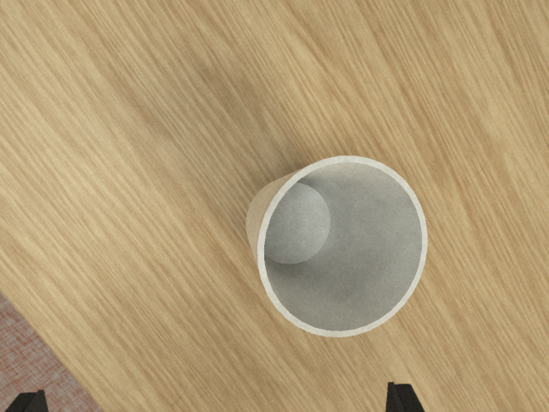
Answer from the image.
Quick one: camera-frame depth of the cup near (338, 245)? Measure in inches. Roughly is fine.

Roughly 11 inches.

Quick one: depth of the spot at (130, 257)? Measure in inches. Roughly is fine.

Roughly 10 inches.

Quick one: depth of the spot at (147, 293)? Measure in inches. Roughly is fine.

Roughly 11 inches.

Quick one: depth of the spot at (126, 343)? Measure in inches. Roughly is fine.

Roughly 11 inches.

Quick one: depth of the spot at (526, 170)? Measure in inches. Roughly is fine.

Roughly 13 inches.

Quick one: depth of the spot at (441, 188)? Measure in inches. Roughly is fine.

Roughly 12 inches.

